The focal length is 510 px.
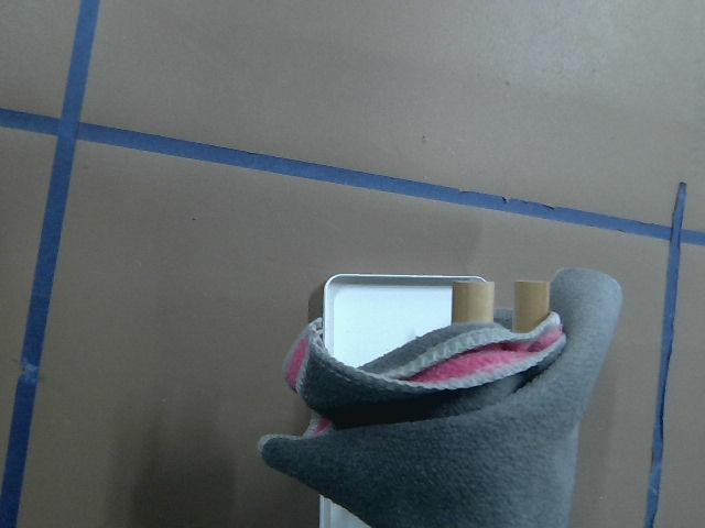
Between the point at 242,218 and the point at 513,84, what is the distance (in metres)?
0.200

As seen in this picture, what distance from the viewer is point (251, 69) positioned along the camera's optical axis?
30.6cm

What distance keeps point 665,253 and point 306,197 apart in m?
0.258

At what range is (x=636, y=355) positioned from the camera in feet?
1.167

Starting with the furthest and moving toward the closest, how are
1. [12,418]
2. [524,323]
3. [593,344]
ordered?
[12,418] → [524,323] → [593,344]

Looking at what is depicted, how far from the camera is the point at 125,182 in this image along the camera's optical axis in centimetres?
28.9

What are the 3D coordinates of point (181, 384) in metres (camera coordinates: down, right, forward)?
(0.067, -0.098, 0.292)

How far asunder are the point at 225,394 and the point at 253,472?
0.160ft

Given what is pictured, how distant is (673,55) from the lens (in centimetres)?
37.0

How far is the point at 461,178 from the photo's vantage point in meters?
0.332

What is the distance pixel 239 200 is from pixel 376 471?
181 mm

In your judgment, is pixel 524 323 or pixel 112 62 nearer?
pixel 524 323

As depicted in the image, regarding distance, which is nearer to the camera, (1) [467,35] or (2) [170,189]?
(2) [170,189]

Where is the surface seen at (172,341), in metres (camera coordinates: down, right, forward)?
(0.043, -0.103, 0.292)

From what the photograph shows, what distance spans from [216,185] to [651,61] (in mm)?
318

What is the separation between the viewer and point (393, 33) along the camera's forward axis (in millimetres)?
326

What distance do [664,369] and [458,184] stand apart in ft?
0.653

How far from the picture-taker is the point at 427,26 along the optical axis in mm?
331

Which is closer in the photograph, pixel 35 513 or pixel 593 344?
pixel 593 344

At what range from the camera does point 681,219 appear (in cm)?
36.7

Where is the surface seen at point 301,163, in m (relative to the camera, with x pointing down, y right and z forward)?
(-0.063, -0.031, 0.311)

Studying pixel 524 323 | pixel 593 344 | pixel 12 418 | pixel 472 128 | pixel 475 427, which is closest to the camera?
pixel 475 427

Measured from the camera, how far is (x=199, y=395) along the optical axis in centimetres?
29.4
